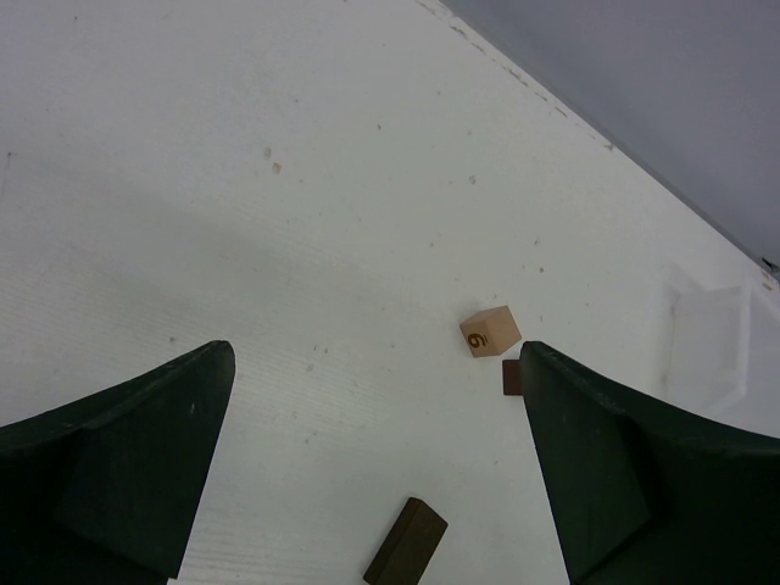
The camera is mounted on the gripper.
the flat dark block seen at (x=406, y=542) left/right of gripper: right
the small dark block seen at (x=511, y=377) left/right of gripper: right
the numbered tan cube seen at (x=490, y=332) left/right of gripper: right
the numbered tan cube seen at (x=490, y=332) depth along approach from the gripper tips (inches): 5.5
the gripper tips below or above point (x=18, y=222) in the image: below
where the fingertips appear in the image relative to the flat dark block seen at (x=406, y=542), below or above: above
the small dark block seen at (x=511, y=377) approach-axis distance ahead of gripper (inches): 5.3
